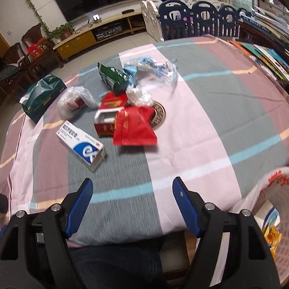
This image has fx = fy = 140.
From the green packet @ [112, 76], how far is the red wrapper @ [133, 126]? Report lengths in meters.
0.131
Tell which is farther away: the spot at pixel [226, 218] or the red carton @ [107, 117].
red carton @ [107, 117]
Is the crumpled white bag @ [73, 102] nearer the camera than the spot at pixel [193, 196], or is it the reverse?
spot at pixel [193, 196]
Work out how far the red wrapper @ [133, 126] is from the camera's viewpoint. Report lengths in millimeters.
214
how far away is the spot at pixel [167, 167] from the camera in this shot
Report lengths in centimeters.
20.3
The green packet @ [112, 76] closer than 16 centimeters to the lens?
no
